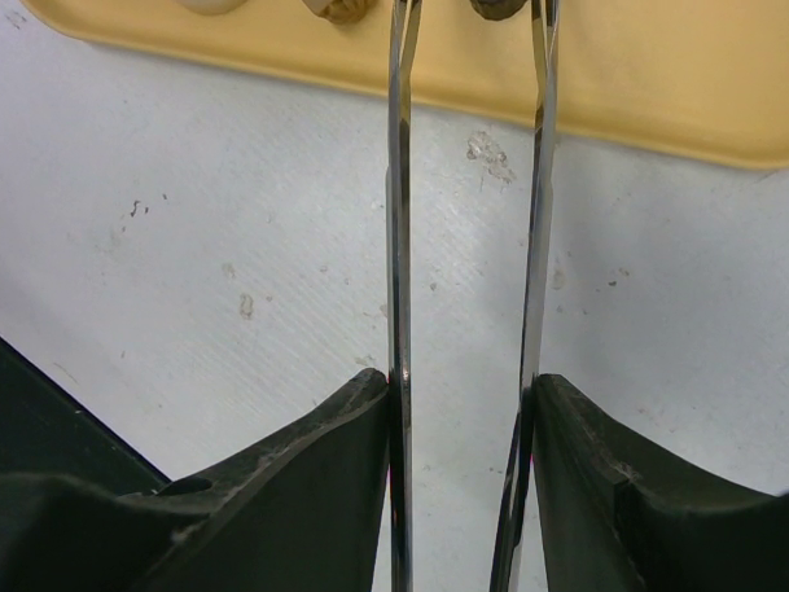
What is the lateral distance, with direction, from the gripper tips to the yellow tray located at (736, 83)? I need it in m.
right: 0.089 m
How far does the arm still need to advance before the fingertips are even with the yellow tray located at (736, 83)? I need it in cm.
9.0 cm
